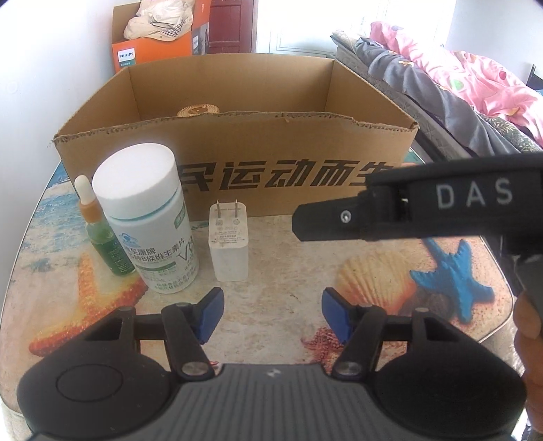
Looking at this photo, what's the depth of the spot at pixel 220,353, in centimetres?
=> approximately 16.7 centimetres
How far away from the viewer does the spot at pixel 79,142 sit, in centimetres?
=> approximately 15.2 centimetres
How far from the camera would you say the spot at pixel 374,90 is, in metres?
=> approximately 0.247 metres
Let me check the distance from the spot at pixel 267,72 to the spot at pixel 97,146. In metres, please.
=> approximately 0.269 metres
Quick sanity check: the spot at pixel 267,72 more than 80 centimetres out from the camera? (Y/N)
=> N
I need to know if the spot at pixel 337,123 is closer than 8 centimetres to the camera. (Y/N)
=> N
